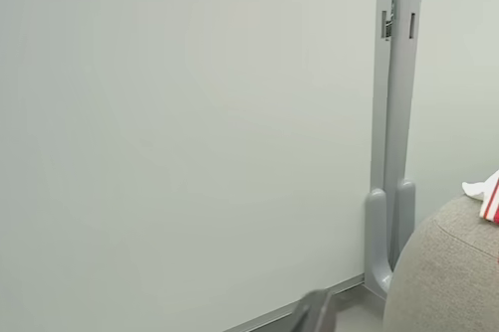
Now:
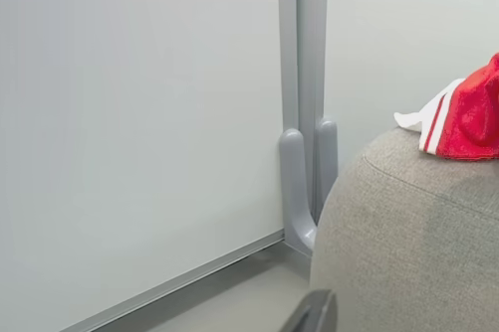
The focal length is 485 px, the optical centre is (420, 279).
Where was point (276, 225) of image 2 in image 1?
[357, 270]
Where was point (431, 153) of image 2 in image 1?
[489, 220]
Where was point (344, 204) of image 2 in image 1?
[414, 258]
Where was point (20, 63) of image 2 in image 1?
[174, 141]
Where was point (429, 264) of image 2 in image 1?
[482, 314]
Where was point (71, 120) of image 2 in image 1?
[205, 183]
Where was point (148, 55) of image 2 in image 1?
[267, 132]
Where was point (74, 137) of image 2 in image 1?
[206, 196]
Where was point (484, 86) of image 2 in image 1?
out of view
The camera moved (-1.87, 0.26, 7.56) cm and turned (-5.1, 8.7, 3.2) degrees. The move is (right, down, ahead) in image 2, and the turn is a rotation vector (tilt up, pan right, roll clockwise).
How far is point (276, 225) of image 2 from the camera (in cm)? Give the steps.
Same point in image 1: (357, 270)
Lens distortion: small
With the camera's turn undone = (357, 270) rotated by (5.1, -8.7, -3.2) degrees = (278, 231)
Parallax in y = 231 − 225 = 6 px, too small to triangulate
Depth ≈ 74.8 cm
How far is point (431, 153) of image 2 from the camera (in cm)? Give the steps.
Same point in image 1: (489, 220)
Lens distortion: small
With the camera's turn undone = (489, 220) rotated by (5.1, -8.7, -3.2) degrees = (411, 175)
Parallax in y = 175 − 153 = 22 px
Pixels from centre = 175 − 279 = -104 px
Depth = (focal length × move down − pixels from centre × move ahead) / parallax = (485 × 0.26 − (-104) × 7.56) / 22 = (126.1 − (-786.24)) / 22 = 912.34 / 22 = 41.5 cm
